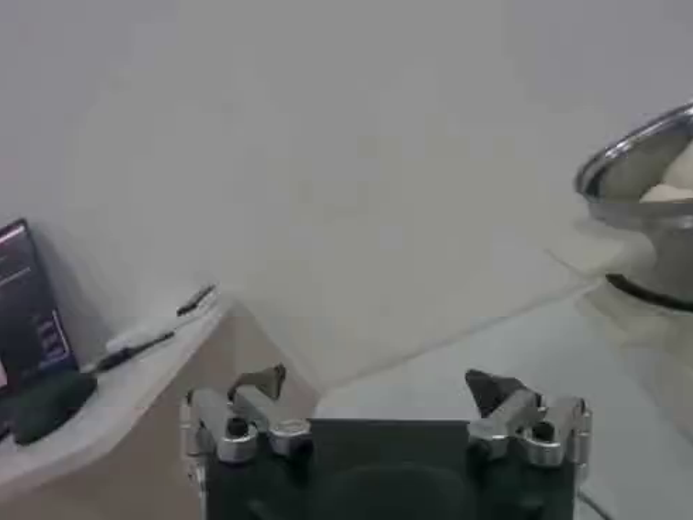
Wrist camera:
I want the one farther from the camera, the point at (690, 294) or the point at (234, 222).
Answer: the point at (234, 222)
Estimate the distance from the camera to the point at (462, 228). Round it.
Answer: ~26 in
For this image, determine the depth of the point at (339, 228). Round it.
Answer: ~27 in
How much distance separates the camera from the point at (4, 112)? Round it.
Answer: ~27 in
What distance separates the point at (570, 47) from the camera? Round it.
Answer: ~23 in
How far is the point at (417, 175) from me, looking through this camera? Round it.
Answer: ~26 in
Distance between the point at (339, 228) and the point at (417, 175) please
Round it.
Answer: ~5 in
